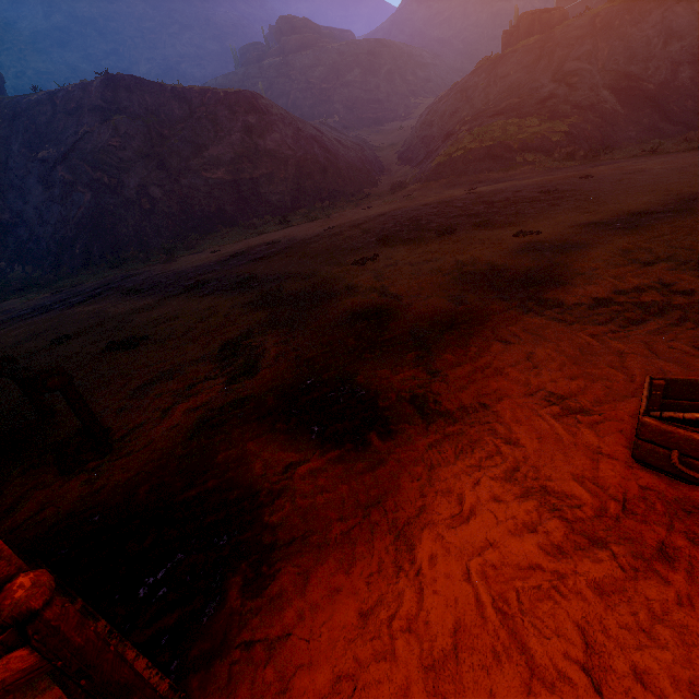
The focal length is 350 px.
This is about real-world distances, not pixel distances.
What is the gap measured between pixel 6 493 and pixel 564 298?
635 centimetres

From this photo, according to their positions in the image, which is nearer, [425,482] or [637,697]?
[637,697]

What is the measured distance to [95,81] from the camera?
93.2 ft

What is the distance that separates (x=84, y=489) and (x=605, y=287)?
19.6ft

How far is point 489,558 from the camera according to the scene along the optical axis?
6.05ft

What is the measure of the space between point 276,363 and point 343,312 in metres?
1.64

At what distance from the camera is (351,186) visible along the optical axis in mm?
27453

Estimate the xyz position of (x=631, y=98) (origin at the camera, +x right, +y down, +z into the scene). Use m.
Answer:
(16.28, -14.46, 20.16)

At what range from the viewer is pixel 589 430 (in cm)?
245

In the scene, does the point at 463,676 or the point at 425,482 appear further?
the point at 425,482

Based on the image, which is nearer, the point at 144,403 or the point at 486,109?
the point at 144,403

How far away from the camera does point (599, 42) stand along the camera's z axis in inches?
871

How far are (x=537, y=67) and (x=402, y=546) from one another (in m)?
32.7

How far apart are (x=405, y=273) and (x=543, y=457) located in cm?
505

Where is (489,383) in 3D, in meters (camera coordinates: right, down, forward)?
(1.28, 0.31, 3.20)

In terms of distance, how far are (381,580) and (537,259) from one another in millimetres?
5322

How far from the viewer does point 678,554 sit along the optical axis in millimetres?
1710

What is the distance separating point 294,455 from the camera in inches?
114

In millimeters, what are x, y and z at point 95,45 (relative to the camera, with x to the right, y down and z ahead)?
(-49043, -58746, 67500)

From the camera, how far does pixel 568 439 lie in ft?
8.10

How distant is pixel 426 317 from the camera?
16.0ft

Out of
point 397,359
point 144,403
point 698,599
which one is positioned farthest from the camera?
point 144,403

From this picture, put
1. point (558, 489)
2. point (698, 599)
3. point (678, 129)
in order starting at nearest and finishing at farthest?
point (698, 599)
point (558, 489)
point (678, 129)
